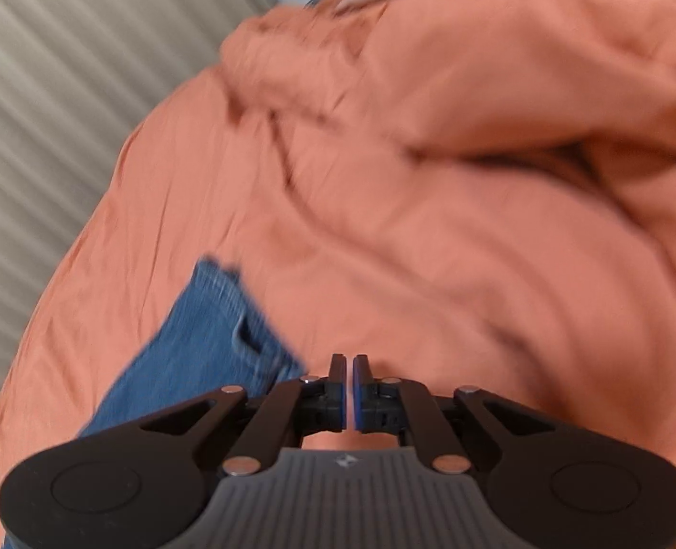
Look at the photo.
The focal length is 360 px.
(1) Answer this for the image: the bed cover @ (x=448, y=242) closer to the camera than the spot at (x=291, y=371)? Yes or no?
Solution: yes
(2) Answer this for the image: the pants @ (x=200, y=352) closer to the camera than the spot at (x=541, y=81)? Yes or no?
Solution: no
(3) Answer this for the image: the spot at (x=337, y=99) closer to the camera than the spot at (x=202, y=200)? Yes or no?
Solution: yes
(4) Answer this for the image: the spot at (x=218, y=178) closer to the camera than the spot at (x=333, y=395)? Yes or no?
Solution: no
